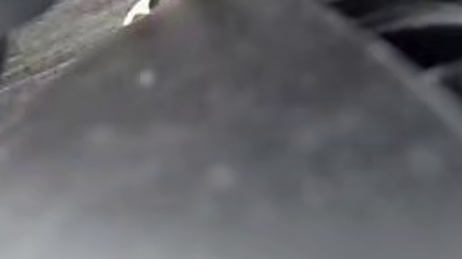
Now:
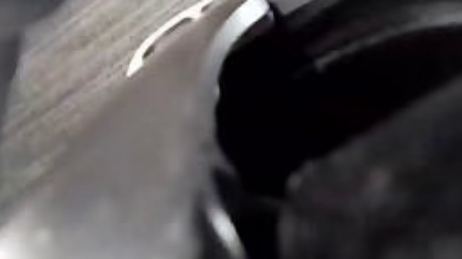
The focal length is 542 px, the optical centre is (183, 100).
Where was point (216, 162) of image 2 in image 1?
moved
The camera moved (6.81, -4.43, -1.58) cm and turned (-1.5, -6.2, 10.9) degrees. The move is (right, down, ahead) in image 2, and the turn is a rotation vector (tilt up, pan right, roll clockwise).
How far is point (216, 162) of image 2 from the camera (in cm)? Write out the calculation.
Same point in image 1: it moved, so can't triangulate
Depth: about 5.8 cm
